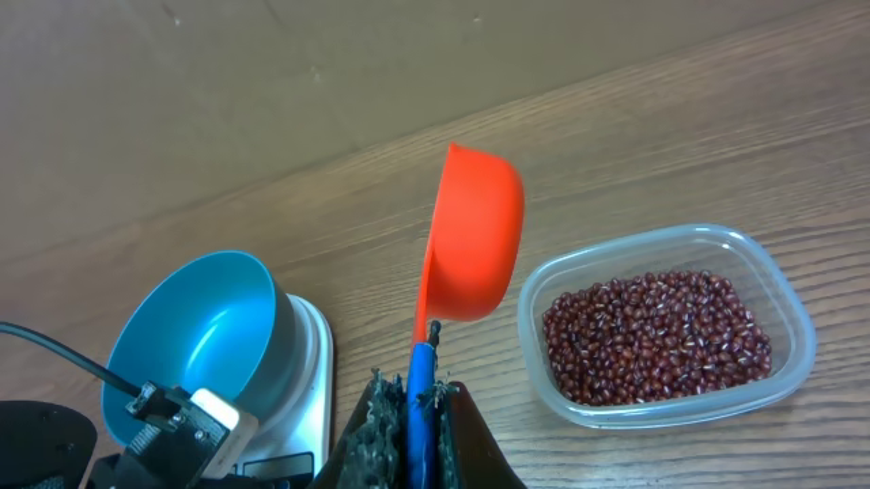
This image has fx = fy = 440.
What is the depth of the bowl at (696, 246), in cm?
27.4
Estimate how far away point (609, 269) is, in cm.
31.9
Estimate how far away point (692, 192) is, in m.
0.39
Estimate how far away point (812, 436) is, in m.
0.27
